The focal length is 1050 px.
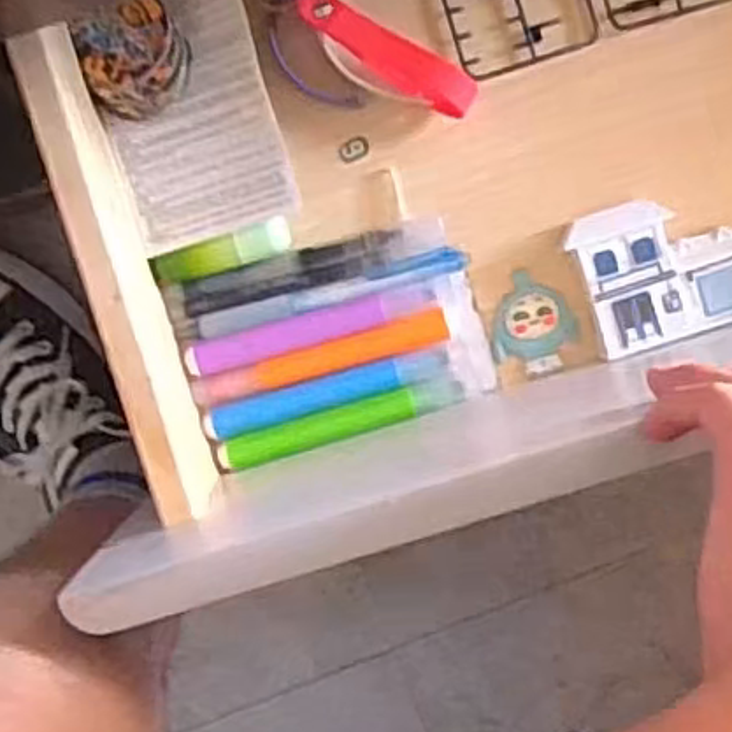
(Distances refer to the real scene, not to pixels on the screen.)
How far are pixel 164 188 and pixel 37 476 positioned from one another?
240mm

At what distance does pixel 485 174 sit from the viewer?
1.696 feet

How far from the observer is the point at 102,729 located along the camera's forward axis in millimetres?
372

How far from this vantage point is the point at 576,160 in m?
0.518

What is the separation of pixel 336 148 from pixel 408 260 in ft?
0.214

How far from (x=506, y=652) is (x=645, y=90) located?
1.379 feet

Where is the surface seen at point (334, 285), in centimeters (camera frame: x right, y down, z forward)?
(-1.5, -3.9, 50.9)

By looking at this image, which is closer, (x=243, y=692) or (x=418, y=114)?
(x=418, y=114)

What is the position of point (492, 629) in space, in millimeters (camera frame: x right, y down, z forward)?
(91, 190, 754)

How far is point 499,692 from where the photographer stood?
29.61 inches

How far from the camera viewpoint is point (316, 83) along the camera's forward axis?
500mm

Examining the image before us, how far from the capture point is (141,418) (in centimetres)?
42.4

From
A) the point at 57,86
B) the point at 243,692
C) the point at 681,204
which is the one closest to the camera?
the point at 57,86

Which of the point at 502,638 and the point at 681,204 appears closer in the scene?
the point at 681,204

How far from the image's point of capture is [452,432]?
53.4 cm

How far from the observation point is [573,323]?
52.5 centimetres

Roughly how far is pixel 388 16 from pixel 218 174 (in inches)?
4.44

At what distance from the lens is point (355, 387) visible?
520 mm

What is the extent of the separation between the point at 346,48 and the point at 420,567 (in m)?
0.397

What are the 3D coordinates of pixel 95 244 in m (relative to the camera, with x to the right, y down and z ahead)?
(-0.107, -0.048, 0.416)

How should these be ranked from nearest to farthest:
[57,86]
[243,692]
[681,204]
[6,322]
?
1. [57,86]
2. [681,204]
3. [6,322]
4. [243,692]

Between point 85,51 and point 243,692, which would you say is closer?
point 85,51

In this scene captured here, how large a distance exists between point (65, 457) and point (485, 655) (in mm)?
332
